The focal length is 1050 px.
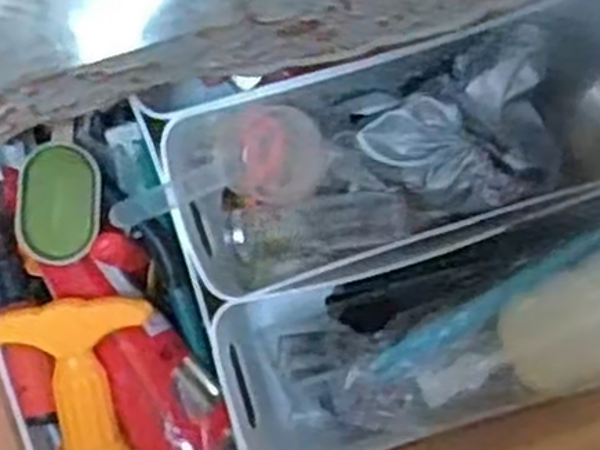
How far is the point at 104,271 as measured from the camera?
504 mm

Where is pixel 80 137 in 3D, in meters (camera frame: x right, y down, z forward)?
(-0.104, -0.041, 0.501)

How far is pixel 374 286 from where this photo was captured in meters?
0.50

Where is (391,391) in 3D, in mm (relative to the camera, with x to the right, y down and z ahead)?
(43, 78, 492)

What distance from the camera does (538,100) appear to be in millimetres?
509

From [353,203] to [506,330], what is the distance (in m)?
0.10

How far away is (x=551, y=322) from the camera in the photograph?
469 millimetres

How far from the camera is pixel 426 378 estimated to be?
0.49 meters

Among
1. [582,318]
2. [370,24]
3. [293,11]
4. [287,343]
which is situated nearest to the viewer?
[293,11]

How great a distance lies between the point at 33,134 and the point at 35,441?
14.8cm

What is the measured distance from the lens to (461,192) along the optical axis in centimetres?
49.1

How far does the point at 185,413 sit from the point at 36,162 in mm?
137

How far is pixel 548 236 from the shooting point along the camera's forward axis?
1.587ft

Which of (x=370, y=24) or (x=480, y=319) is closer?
(x=370, y=24)

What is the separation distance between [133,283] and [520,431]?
0.20m

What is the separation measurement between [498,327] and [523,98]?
4.30 inches

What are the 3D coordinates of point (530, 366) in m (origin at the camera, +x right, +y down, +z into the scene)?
(0.105, 0.065, 0.474)

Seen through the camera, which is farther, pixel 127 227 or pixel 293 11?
pixel 127 227

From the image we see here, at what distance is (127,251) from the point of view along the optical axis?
502 millimetres

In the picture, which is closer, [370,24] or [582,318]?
[370,24]

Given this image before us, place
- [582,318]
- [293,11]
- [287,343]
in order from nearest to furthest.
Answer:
[293,11] → [582,318] → [287,343]

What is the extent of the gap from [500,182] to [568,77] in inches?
2.61

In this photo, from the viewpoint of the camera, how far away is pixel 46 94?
37.4 centimetres
